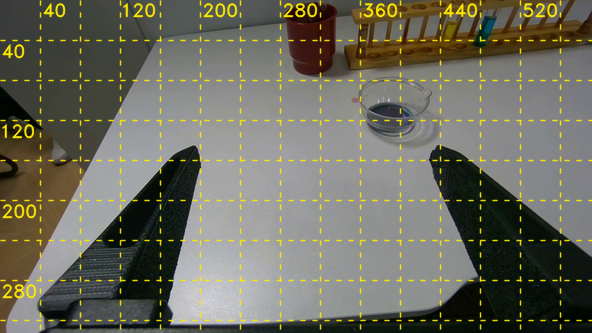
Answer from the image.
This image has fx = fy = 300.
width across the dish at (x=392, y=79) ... 9 cm
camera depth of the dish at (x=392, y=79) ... 41 cm
